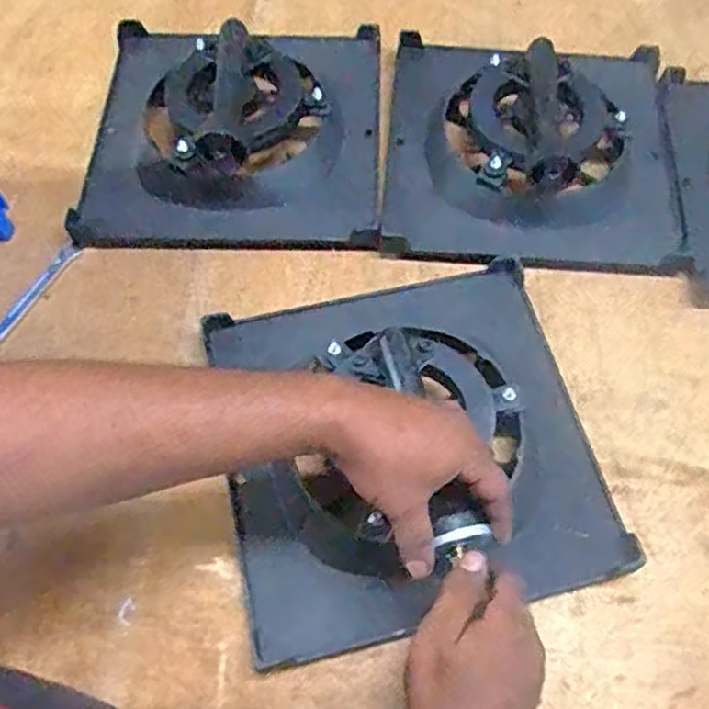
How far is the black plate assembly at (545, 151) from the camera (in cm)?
71.2
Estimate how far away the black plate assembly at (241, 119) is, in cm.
70.5
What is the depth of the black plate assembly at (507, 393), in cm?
55.3
